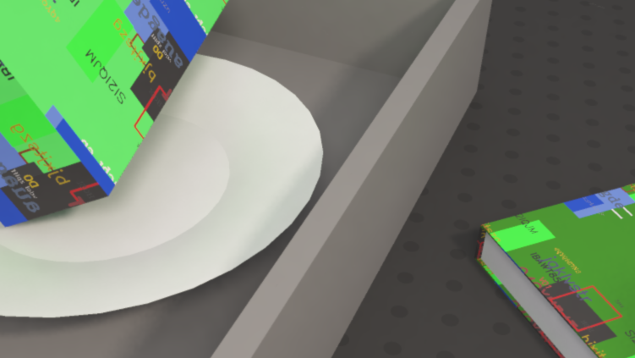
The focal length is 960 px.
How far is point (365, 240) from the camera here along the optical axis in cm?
39.5

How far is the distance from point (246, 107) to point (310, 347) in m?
0.15

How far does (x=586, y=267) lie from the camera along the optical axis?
413 mm

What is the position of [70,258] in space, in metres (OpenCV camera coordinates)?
(-0.101, 0.033, 0.397)

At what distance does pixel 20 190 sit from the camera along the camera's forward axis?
392 mm

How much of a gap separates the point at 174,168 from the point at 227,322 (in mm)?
83

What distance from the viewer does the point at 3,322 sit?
15.63 inches

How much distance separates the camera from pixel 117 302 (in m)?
0.36

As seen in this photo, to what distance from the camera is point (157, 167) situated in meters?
0.45

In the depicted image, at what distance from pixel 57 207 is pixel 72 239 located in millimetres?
19

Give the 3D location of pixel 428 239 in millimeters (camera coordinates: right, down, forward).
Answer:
(53, 29, 456)

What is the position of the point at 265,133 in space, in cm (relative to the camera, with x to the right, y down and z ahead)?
(-2.4, -2.2, 45.4)

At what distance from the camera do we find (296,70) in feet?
1.87

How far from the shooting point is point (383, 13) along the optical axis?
1.804ft

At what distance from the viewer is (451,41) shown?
0.46m
